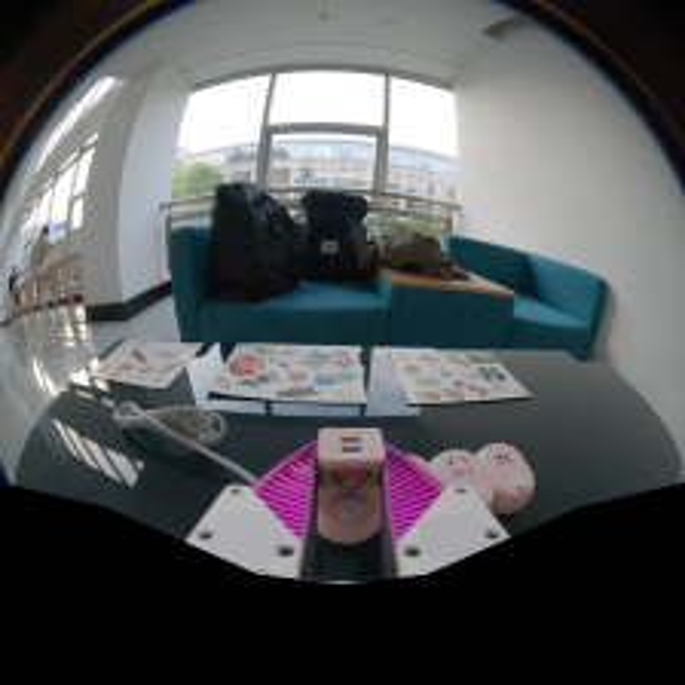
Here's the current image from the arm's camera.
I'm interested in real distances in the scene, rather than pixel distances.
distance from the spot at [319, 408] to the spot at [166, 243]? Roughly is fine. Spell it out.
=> Three hundred twenty-seven centimetres.
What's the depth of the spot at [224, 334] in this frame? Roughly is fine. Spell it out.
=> Seventy-eight centimetres.
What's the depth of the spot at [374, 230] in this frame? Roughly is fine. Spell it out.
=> Two hundred sixty-six centimetres.
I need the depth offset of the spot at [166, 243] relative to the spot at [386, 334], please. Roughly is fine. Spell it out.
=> One hundred seventy centimetres.
